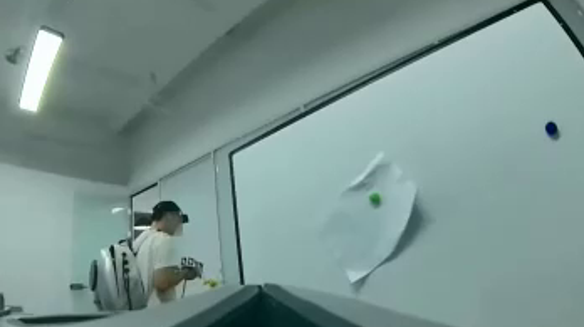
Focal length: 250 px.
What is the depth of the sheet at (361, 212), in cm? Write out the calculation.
Real size ≈ 21.8 cm
Edges: (340, 191), (397, 248)
Size in the image = √((397 − 340)² + (248 − 191)²) = 81 px
Depth = focal length × real size / size in the image = 250 × 21.8 / 81 = 67.3 cm
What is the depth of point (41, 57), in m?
1.55
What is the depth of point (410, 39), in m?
1.55
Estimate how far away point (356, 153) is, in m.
0.71
